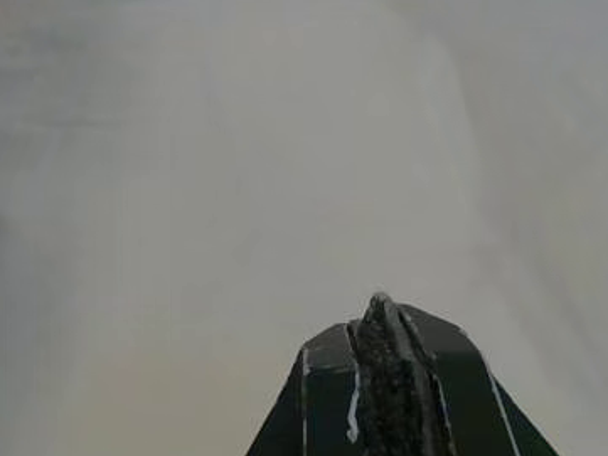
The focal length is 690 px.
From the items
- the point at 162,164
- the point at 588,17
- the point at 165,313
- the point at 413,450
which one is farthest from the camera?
the point at 588,17

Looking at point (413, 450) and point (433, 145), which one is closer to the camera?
point (413, 450)

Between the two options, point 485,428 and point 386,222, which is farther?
point 386,222

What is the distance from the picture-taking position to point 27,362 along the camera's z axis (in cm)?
24.9

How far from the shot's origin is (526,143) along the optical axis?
2.083 ft

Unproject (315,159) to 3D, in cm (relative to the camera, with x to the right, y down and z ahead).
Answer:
(0.6, -3.2, 33.1)

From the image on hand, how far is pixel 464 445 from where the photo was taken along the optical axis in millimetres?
68

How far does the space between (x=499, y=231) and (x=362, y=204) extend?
6.7cm

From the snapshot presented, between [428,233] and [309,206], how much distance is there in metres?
0.054

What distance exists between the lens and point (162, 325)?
0.256m

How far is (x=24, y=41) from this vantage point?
0.464m

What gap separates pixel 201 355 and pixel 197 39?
21.8 cm

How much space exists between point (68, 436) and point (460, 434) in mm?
190

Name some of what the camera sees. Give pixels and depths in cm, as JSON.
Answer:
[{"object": "cream pillow", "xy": [204, 219], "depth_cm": 29.4}]

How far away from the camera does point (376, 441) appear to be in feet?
0.233

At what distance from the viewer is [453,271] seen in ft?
0.963

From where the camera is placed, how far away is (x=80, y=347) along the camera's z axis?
0.249 metres

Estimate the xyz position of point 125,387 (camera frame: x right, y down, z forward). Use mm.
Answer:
(-62, 56, 238)
